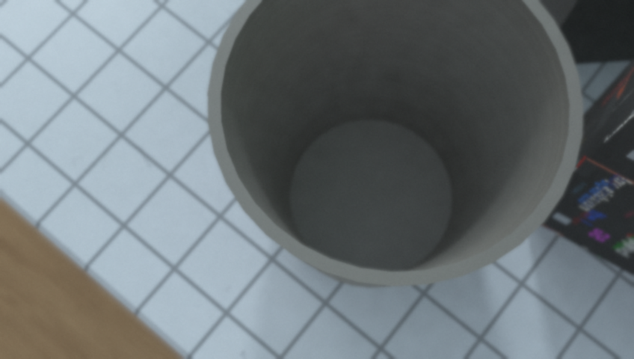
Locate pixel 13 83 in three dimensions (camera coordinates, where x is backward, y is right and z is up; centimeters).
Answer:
(-26.8, -10.4, 3.3)

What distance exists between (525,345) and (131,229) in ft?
0.427

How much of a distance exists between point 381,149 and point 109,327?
0.909 metres

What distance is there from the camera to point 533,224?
0.542 ft

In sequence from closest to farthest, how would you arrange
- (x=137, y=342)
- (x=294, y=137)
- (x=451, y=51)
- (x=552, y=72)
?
(x=552, y=72)
(x=451, y=51)
(x=294, y=137)
(x=137, y=342)

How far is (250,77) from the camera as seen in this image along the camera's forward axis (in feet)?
0.633

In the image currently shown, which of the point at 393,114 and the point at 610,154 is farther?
the point at 393,114

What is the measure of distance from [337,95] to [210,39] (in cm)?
5.8

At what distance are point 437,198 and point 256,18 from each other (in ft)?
0.320

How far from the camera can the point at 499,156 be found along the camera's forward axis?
213mm

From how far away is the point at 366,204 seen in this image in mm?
252

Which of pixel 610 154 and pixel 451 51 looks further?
pixel 451 51

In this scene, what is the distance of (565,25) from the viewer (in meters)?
0.240

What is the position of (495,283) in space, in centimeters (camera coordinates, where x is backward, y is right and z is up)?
(-24.9, 5.6, -3.3)

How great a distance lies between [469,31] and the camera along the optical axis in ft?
0.662

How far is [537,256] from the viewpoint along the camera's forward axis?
0.824 ft

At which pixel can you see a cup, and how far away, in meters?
(395, 131), 0.259 meters

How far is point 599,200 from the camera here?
0.212 metres
